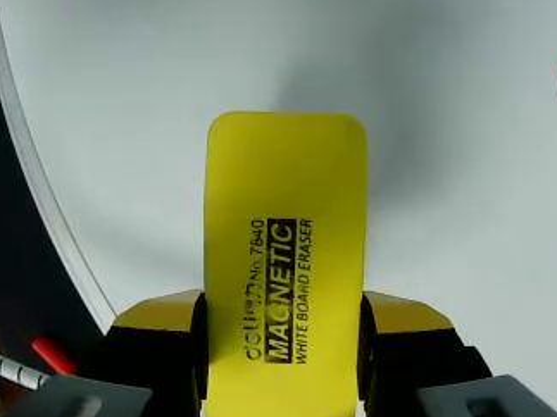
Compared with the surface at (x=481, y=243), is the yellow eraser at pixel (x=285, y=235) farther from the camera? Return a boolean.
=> False
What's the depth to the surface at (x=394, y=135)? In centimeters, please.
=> I'd estimate 19.1 cm.
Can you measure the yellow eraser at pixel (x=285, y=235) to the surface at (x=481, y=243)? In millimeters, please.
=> Approximately 156 mm.
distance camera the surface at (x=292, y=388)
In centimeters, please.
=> It's 9.7 cm away.
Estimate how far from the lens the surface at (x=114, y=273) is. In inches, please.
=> It's about 8.1 in away.
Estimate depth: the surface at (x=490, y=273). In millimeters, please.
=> About 196 mm.
